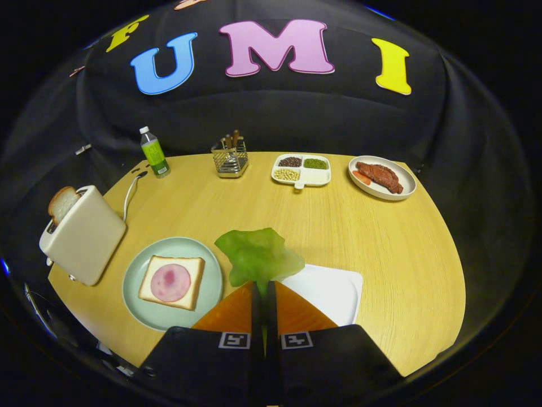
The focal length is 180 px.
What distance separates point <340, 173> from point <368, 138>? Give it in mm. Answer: 273
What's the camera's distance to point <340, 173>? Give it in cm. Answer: 51.1
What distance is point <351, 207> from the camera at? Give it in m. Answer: 0.393
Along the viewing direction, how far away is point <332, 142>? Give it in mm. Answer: 640
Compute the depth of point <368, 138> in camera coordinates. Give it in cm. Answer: 60.6
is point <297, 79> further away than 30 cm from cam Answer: yes
